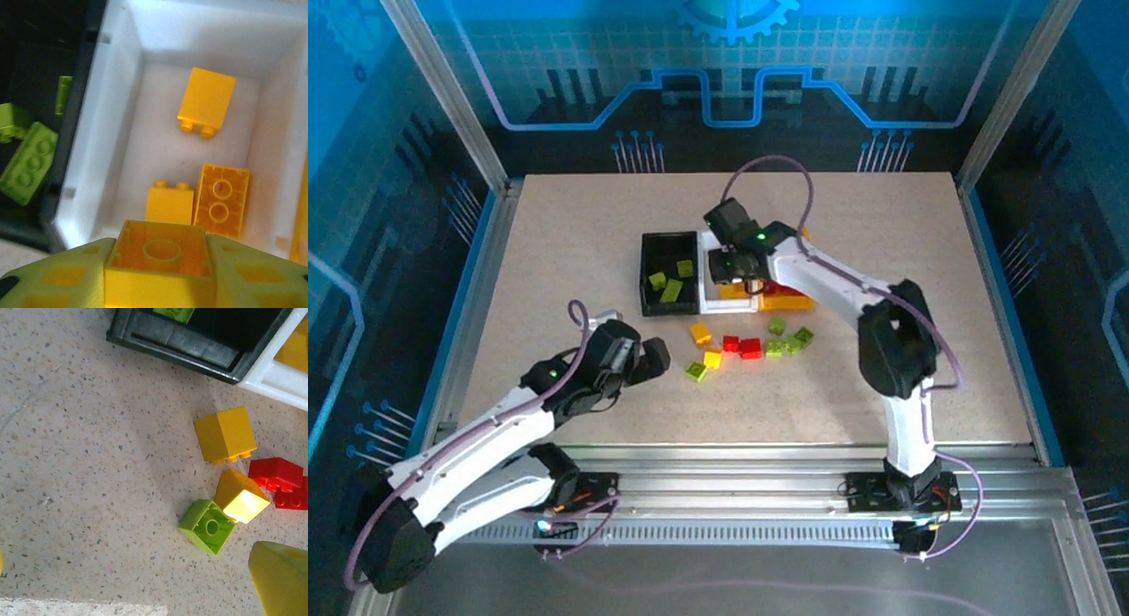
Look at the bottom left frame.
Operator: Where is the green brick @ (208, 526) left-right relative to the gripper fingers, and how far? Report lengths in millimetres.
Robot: Right by 68 mm.
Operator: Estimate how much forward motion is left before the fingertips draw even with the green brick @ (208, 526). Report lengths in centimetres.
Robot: Approximately 9.1 cm.
